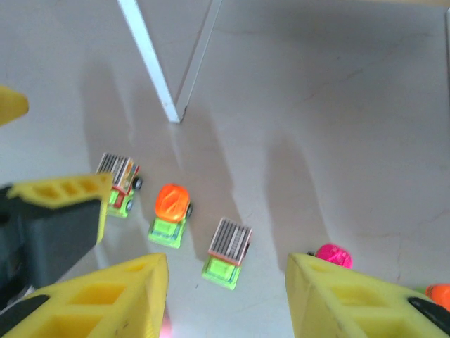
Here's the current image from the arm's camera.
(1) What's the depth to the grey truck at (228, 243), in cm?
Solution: 21.0
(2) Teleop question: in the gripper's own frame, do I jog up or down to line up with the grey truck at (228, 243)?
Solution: down
